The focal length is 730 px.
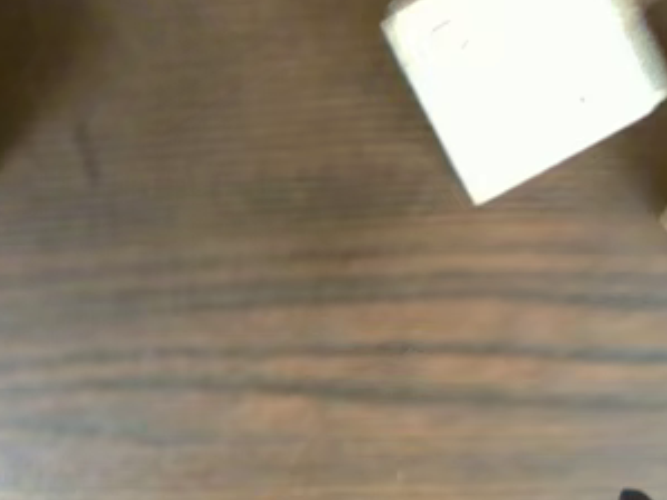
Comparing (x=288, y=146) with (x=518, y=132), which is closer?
(x=518, y=132)

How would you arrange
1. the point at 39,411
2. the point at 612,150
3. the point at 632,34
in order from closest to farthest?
the point at 632,34, the point at 612,150, the point at 39,411

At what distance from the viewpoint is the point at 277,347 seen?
14.6 cm

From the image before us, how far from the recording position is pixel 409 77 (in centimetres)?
10.6

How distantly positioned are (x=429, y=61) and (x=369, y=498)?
9.0 centimetres

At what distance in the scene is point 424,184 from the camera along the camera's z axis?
13.8cm

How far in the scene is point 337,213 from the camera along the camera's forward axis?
142 millimetres

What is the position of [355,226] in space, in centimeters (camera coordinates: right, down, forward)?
(0.5, -0.4, 14.1)

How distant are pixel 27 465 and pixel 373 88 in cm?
10.5

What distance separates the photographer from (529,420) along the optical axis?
0.464 feet

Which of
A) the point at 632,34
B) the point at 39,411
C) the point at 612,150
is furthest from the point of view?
the point at 39,411

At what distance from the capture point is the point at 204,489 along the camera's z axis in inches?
6.01

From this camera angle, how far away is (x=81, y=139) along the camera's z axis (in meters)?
0.146

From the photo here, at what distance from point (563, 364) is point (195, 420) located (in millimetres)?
75

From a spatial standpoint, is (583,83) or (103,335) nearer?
(583,83)

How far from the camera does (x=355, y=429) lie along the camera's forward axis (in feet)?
0.482

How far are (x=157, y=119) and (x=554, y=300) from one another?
0.274 ft

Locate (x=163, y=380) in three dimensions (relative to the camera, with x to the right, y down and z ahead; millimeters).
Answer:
(-34, 26, 150)

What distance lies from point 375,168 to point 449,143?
34 millimetres

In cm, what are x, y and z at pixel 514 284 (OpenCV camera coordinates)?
(3.5, 0.7, 13.9)

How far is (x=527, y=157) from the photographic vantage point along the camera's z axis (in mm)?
105
